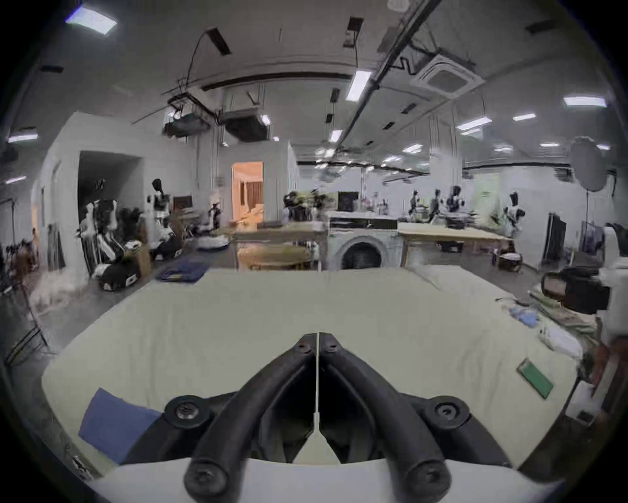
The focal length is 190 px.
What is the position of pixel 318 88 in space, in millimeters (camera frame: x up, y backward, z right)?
(5829, -4974, 135)

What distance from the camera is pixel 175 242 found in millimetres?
2903

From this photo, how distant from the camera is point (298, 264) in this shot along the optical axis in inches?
65.62

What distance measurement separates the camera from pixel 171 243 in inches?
110.43

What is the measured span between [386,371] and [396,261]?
130.6 cm

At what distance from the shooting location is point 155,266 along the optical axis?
2.47 meters

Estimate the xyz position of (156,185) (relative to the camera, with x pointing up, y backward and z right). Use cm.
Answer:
(123.2, -249.1, -292.0)

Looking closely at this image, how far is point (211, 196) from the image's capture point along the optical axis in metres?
5.16

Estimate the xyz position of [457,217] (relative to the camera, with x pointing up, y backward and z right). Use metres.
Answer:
(0.799, -3.451, 3.315)

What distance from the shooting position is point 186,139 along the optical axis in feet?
14.62

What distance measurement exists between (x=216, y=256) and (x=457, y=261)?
4.65m

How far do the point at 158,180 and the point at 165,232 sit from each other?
3.358ft

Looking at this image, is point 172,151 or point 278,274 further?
point 172,151

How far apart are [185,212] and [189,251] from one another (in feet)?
5.91

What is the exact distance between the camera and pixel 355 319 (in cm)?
60.3

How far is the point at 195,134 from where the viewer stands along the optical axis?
14.501ft

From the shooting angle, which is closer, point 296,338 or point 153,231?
point 296,338

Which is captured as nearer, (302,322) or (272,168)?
(302,322)

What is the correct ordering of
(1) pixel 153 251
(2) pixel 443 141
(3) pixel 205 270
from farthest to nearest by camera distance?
(2) pixel 443 141, (1) pixel 153 251, (3) pixel 205 270

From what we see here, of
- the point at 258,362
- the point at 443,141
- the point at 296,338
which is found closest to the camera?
the point at 258,362

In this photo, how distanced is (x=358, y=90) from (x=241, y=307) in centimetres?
438.1

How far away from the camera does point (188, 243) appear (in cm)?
386.2

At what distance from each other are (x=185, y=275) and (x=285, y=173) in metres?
5.74
